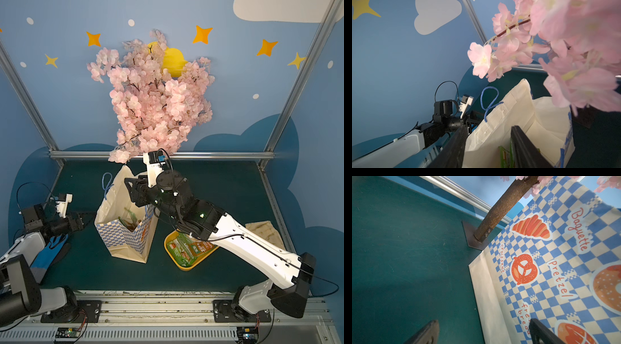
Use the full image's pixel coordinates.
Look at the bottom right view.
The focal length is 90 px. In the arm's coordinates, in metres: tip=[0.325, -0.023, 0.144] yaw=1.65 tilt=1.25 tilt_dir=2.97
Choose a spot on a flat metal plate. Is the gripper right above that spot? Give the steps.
Flat metal plate: pixel (469, 237)
Going straight down, the gripper lands at: (442, 333)
Offset right in the image ≈ 0.022 m
Offset up in the image ≈ 0.299 m
Image right, in the arm's axes = (cos(yaw), sin(yaw)) = (cos(1.65), sin(1.65)) = (-0.079, 0.997)
Image up, in the arm's axes = (-sin(yaw), cos(yaw)) = (-0.997, -0.079)
Move = offset right * image right + offset up * image up = 0.022 * (-0.079, 0.997) + 0.299 * (-0.997, -0.079) = (-0.300, -0.002) m
Target = tip + move = (0.325, -0.023) + (-0.300, -0.002) = (0.025, -0.025) m
Distance to move = sqrt((-0.300)^2 + (-0.002)^2) = 0.300 m
Lined up (within 0.02 m)? 0.300 >= 0.02, so no
